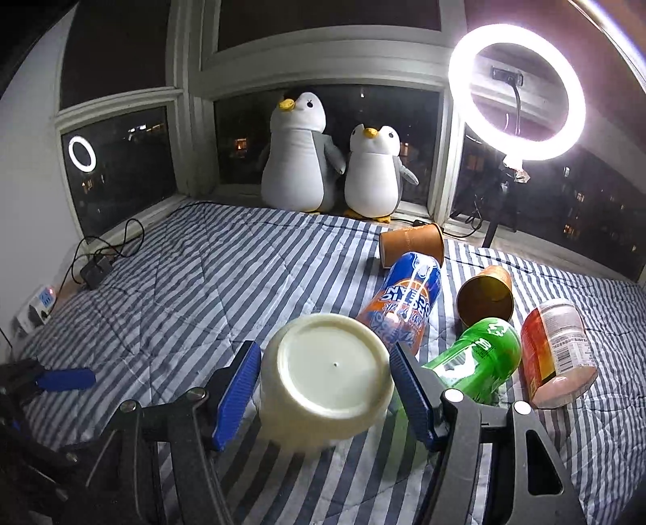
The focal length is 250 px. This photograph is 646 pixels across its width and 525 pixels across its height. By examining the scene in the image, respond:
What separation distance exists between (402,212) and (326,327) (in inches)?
20.02

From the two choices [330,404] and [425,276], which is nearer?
[330,404]

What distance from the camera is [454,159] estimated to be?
441 millimetres

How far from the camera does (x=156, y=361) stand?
222 mm

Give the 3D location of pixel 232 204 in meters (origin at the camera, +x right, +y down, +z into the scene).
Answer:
(-0.238, -0.197, 0.598)

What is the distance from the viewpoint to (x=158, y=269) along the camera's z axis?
364mm

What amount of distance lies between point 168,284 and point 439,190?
1.869 feet

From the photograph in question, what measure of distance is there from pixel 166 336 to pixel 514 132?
0.645 meters

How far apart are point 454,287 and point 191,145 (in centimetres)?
79.7

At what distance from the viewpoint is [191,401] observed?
0.069 metres

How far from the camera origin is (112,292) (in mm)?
312

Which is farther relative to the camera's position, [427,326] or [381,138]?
[381,138]

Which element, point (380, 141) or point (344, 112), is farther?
point (344, 112)

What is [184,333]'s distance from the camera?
0.258m

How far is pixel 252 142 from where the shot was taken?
0.632 meters

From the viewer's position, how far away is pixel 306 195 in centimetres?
51.1

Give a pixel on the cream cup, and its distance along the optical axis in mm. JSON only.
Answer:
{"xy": [327, 375], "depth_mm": 111}

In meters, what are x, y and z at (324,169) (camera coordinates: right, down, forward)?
(0.001, -0.237, 0.499)
